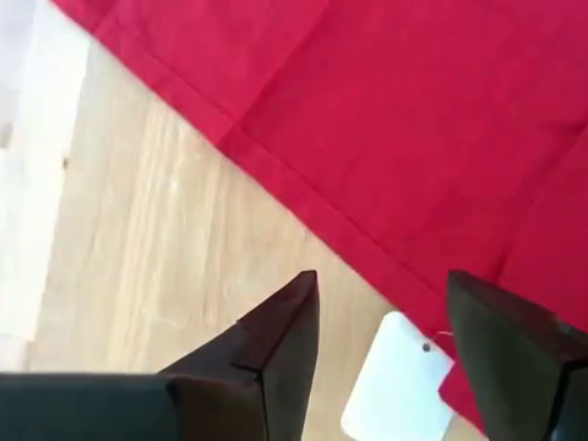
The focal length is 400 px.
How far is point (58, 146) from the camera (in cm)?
21.5
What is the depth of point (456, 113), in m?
0.16
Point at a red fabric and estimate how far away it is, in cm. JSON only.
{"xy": [489, 136], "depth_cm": 15.2}
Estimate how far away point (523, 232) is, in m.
0.14
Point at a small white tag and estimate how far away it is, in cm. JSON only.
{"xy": [396, 410], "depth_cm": 15.3}
